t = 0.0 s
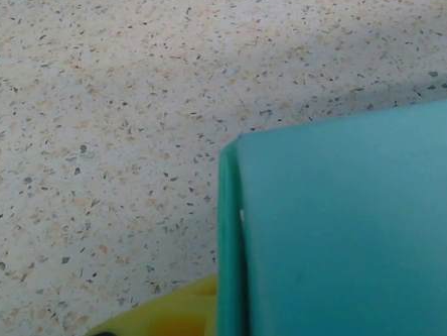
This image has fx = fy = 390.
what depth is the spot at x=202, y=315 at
72mm
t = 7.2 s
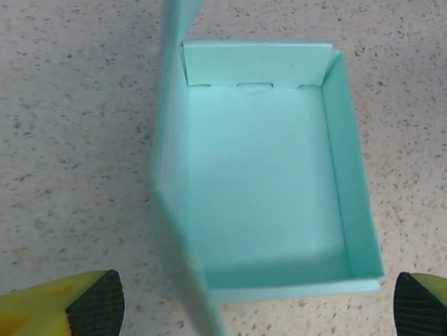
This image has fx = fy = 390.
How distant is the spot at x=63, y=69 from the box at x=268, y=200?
173mm
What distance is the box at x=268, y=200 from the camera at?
250mm
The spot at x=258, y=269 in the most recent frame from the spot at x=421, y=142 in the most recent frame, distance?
149mm
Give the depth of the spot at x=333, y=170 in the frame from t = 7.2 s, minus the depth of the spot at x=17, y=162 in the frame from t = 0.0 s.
73mm
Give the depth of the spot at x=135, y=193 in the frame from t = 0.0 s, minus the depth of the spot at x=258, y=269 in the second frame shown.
-63mm
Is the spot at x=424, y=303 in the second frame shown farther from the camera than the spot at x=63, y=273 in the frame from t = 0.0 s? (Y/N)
N
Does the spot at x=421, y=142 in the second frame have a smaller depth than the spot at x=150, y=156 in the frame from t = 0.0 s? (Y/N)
N
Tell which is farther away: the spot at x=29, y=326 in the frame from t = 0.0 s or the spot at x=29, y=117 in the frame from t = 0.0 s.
the spot at x=29, y=117 in the frame from t = 0.0 s
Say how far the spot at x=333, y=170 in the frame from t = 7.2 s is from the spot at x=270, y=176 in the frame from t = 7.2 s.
43mm
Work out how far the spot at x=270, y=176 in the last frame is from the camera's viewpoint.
257mm
